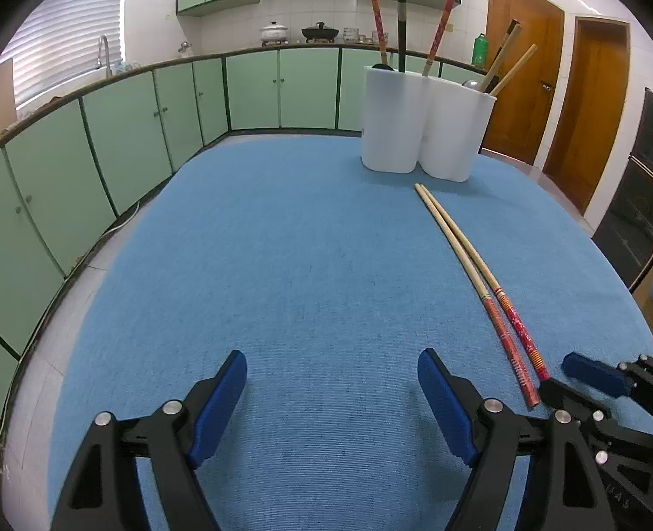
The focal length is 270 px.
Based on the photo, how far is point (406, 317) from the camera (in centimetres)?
15.2

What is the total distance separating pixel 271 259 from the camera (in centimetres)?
18.5

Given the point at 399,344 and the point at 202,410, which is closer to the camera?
the point at 202,410

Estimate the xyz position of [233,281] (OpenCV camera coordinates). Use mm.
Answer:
(-61, 10, 169)

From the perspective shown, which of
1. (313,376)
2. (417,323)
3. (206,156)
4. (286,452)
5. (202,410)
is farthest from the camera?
(206,156)

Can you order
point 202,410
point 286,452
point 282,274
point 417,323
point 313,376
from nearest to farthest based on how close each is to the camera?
point 202,410 → point 286,452 → point 313,376 → point 417,323 → point 282,274

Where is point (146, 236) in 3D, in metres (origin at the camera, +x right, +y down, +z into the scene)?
(-0.166, -0.029, 0.205)

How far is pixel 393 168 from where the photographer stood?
0.954 feet

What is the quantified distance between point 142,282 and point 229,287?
0.244ft

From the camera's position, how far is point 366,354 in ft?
0.444

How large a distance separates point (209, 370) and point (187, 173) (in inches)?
10.71

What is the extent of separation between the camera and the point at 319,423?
4.25 inches

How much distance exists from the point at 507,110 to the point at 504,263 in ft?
9.226

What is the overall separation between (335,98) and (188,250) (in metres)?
2.017

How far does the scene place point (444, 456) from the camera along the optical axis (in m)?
0.093

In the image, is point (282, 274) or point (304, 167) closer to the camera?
point (282, 274)

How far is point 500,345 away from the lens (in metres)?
0.136

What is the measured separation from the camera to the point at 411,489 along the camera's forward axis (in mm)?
83

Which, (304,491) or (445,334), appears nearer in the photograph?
(304,491)

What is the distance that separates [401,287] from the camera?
169 millimetres

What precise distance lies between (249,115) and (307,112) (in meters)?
0.494

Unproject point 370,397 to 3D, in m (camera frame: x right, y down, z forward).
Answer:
(0.021, 0.064, 0.117)

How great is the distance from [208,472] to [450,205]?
0.952 ft
